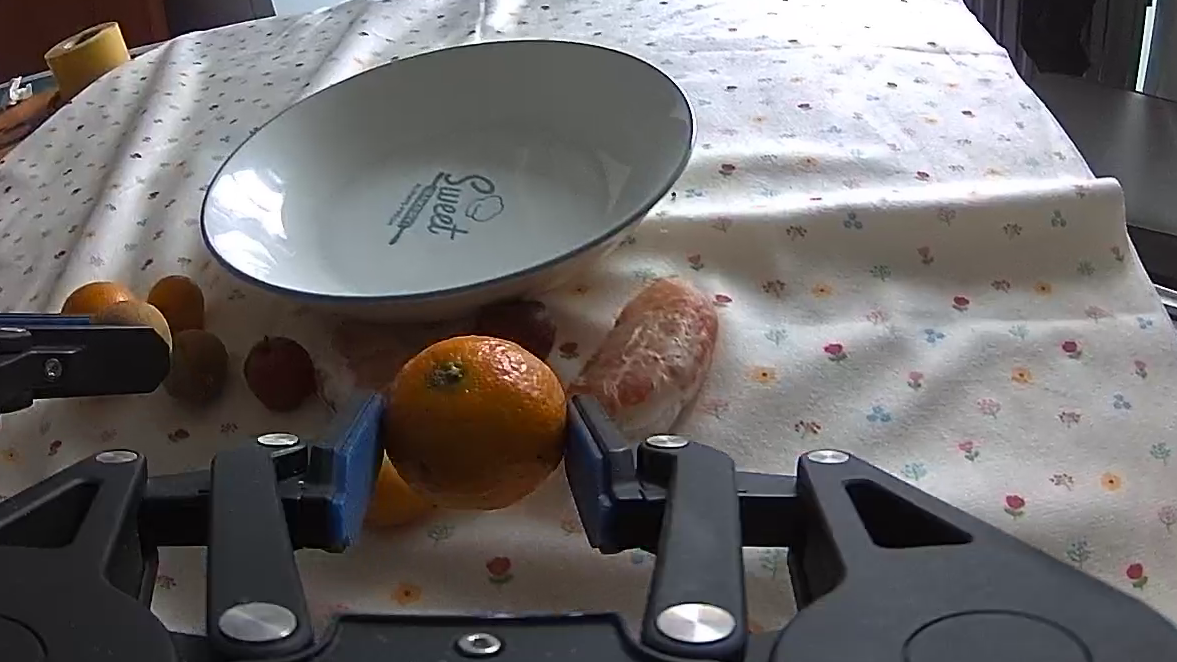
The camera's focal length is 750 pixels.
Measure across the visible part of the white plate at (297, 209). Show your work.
Physical size ≈ 19.8 cm
Edge pixels: (207, 249), (693, 109)
Apparent size = √((693 - 207)² + (249 - 109)²) = 506 px
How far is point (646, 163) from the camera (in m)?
0.29
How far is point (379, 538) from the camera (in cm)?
19.8
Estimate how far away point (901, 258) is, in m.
0.24
